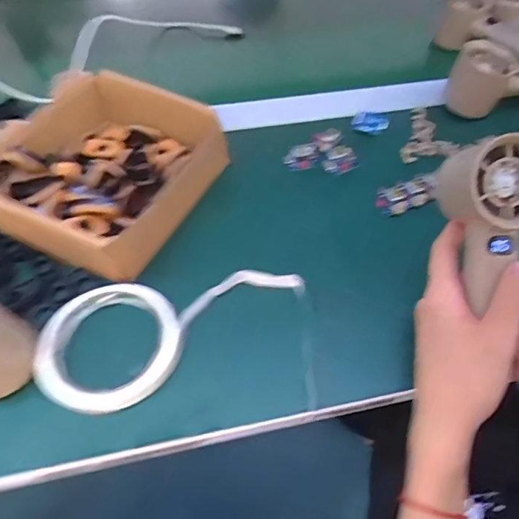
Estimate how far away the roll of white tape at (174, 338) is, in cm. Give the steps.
Endpoints: (35, 381), (303, 282)
Actual size ≈ 22.0 cm
Apparent size = √((303 - 35)² + (381 - 282)²) = 286 px
Focal length ≈ 460 px
Depth = focal length × actual size / apparent size = 460 × 22.0 / 286 = 35.4 cm
